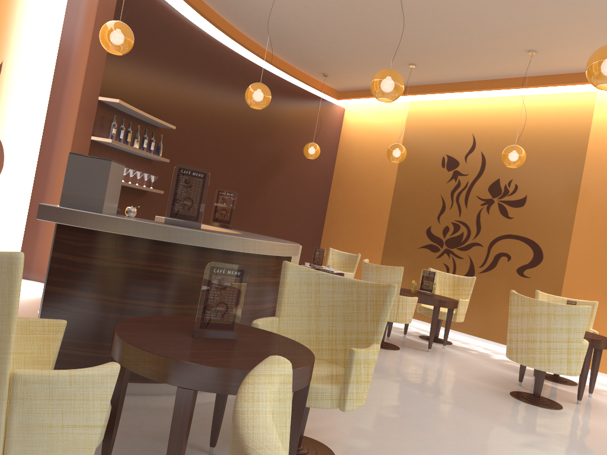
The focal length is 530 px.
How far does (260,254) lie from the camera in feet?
12.6

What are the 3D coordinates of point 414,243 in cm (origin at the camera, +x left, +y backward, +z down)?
(-191, -905, 27)

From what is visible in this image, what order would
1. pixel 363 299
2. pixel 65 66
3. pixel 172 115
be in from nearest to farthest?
pixel 363 299 < pixel 65 66 < pixel 172 115

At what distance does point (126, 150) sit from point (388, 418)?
4.44 metres

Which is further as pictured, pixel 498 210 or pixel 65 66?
pixel 498 210

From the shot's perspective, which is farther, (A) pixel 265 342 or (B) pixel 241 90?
(B) pixel 241 90

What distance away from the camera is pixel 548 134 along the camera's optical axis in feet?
25.3

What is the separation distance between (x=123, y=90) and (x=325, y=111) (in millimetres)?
4759

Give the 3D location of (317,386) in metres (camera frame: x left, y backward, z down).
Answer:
(-0.07, -2.64, 0.80)

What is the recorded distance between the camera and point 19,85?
5592 millimetres

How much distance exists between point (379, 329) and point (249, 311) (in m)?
1.21

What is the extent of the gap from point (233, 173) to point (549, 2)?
5.08 metres

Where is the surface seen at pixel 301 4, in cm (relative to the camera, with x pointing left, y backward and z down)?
(3, -656, -278)

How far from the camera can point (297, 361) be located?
2.19m

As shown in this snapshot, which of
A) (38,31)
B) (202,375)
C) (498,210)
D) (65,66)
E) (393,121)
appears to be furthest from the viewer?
(393,121)

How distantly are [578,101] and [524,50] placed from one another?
1.41 metres

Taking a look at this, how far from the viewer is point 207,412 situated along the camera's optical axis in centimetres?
327

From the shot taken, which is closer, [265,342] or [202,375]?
[202,375]

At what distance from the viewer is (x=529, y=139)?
791cm

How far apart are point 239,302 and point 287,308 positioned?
0.87m

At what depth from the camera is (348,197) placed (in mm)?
10205

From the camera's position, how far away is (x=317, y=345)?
3226 mm

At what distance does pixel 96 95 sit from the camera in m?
5.80
